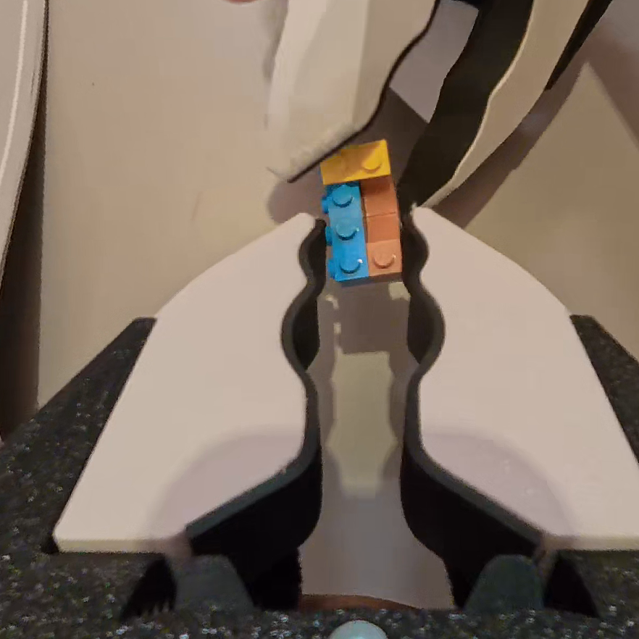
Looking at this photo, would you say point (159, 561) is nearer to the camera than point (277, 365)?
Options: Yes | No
Yes
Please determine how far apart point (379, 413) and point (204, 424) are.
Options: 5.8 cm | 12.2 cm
12.2 cm
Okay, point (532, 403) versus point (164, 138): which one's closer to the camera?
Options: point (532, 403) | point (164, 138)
point (532, 403)
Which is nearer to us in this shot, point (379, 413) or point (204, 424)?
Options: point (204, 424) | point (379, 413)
point (204, 424)
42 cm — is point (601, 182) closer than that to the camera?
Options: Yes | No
Yes
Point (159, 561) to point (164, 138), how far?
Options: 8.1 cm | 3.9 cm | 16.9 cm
16.9 cm
